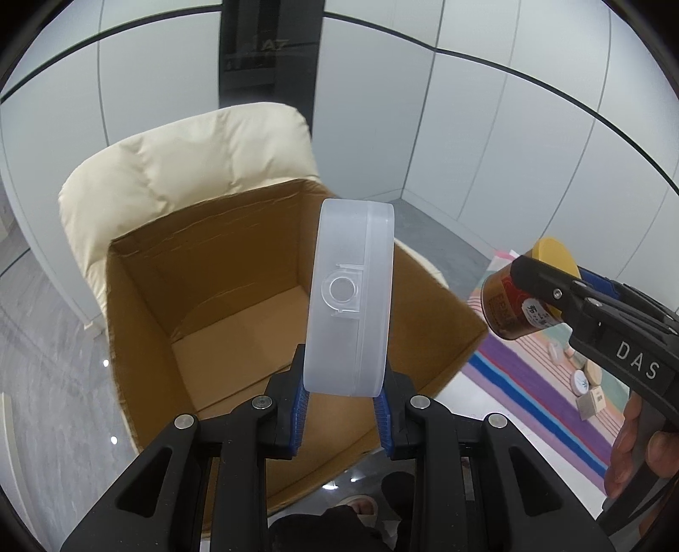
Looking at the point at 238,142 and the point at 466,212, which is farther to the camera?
the point at 466,212

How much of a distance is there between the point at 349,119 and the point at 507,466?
1.230 metres

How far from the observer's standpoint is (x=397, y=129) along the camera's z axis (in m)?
1.206

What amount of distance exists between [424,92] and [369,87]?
0.443 meters

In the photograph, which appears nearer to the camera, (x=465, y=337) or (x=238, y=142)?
(x=465, y=337)

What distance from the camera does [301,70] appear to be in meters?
0.694

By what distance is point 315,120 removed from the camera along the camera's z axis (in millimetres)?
893

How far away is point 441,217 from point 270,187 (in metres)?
1.409

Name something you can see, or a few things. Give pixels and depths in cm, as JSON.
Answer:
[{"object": "frosted translucent plastic case", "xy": [349, 297], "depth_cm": 8.9}, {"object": "open cardboard box", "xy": [238, 314], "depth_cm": 42.8}, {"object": "cream padded armchair", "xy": [178, 170], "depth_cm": 36.8}, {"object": "tin", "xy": [519, 303], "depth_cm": 13.2}]

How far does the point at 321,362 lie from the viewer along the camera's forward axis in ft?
0.288

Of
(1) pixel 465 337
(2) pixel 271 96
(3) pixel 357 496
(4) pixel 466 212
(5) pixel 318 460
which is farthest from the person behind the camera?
(2) pixel 271 96

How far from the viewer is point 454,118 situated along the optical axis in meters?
1.087

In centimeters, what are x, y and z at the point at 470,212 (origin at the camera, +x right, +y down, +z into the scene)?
(75.7, -42.6, 130.4)

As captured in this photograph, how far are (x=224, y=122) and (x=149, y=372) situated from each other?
17.61 inches

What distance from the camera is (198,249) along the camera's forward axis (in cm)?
31.0

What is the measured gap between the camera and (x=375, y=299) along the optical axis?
3.50 inches

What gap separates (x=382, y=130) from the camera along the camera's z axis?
1.152 m

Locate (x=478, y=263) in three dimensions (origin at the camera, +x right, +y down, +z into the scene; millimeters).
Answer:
(788, -131, 1299)
